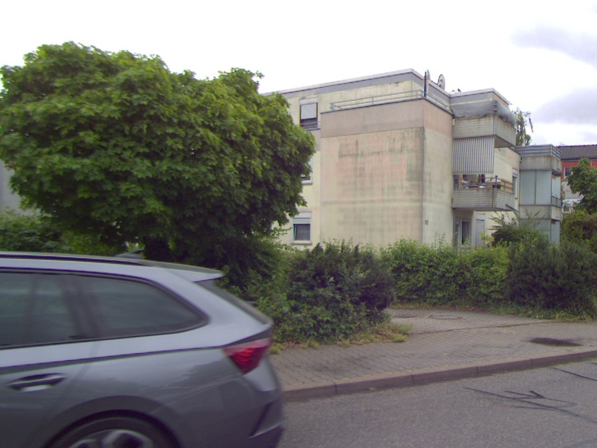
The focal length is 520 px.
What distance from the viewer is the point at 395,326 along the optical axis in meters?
8.50

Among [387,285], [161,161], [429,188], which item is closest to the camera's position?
[161,161]

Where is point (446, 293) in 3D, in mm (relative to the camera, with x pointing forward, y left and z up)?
(13426, -3950, -1773)

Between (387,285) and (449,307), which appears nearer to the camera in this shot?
(387,285)

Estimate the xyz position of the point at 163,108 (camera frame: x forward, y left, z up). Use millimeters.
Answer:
(7283, 1719, 1445)

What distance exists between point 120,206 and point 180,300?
4.38 metres

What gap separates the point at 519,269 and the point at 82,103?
30.2 feet

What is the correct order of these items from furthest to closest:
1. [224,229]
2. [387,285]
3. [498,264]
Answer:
[498,264], [387,285], [224,229]

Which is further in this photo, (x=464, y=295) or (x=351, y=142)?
(x=351, y=142)

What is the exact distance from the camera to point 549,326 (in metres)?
9.32

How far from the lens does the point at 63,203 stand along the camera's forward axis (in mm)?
7047

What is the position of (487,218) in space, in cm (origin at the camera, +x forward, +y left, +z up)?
(2519, -949, 30)

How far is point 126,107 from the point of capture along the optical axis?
7.06m

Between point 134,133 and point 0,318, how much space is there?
175 inches

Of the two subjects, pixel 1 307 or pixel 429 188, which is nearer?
pixel 1 307

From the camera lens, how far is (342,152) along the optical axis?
2104 centimetres

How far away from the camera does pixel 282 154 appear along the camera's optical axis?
329 inches

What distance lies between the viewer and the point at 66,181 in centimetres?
697

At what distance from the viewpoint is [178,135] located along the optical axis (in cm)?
713

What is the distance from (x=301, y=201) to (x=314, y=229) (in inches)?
612

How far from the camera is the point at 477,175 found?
24.6m

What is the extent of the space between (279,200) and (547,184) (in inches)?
955

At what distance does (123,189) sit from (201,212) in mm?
1050
